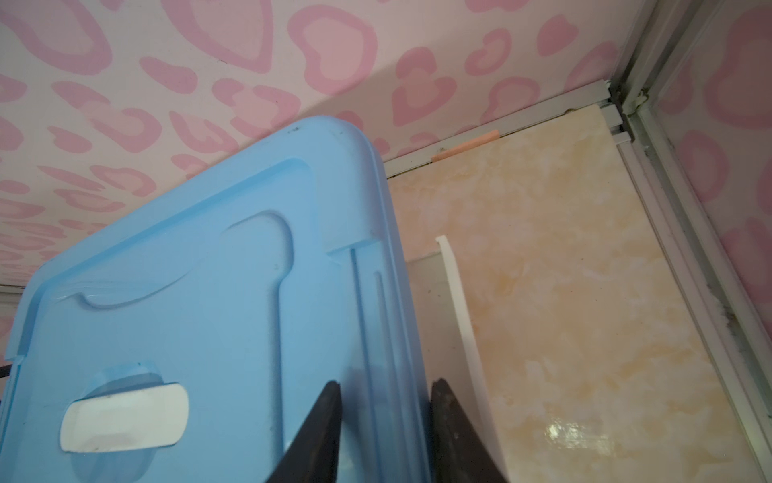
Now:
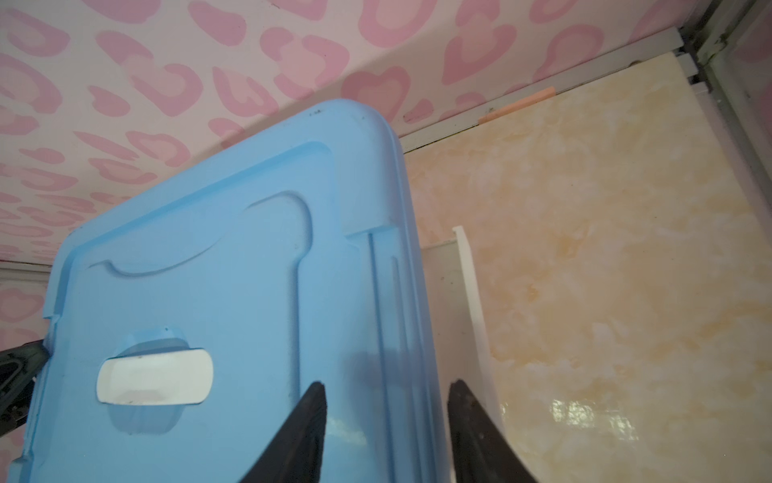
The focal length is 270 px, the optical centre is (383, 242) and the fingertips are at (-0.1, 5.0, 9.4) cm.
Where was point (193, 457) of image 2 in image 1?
out of view
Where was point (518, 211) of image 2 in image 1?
[462, 248]
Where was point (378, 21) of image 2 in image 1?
[323, 74]
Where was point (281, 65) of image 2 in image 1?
[236, 110]
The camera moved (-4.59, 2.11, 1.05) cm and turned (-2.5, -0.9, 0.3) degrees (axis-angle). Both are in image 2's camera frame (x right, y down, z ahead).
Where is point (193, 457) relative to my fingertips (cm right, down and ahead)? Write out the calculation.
Match in image 1: out of view, so can't triangulate
Depth by eye ≈ 13.1 cm
Right of the camera ≈ -9.3 cm
Down from the camera ≈ 9.8 cm
Offset = (right, down, depth) − fingertips = (-9.3, 9.8, 13.1) − (-0.1, 5.0, 9.4) = (-9.2, 4.8, 3.7) cm
Between the fingers? no
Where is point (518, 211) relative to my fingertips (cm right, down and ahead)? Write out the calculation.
Match in image 1: (462, 248)
Lens distortion: small
Corrected for the turn = (462, 248) rotated by (2.5, 0.9, -0.3) degrees = (467, 236)
Parallax in x = 467 − 518 = -51 px
Pixels from centre = 467 − 383 = 84 px
Depth = (focal length × move right − pixels from centre × move ahead) / parallax = (270 × (-4.59) − 84 × 1.05) / (-51) = (-1239.3 − 88.2) / (-51) = -1327.5 / (-51) = 26.0 cm
Right of the camera ≈ 13.0 cm
Down from the camera ≈ -2.8 cm
Offset = (right, down, depth) − fingertips = (13.0, -2.8, 26.0) − (-0.1, 5.0, 9.4) = (13.1, -7.8, 16.6) cm
Between the fingers? no
